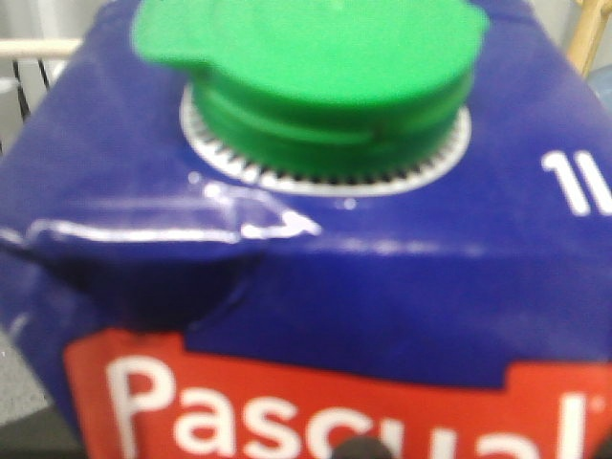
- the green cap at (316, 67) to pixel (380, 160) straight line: 0.8cm.
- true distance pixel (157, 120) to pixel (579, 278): 3.2cm.
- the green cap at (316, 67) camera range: 3.3cm.
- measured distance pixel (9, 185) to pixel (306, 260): 2.3cm.
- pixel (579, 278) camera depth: 3.0cm.
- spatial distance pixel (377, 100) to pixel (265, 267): 1.3cm.
